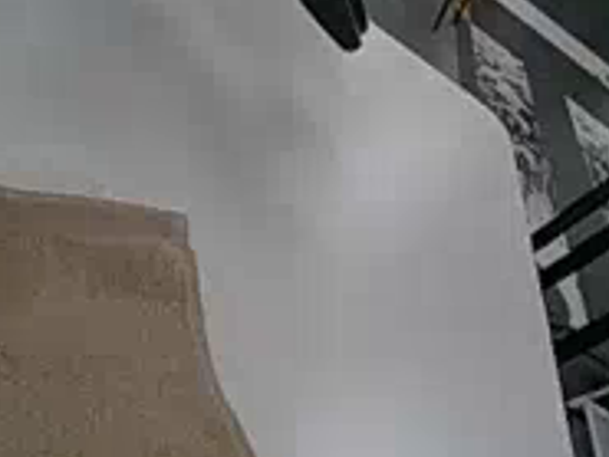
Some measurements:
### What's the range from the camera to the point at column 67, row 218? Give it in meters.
Estimated at 0.360 meters.

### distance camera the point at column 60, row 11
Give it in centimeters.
About 48.4 centimeters from the camera.

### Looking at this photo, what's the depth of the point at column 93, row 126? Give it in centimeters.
Roughly 43.1 centimeters.

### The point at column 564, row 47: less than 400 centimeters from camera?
no

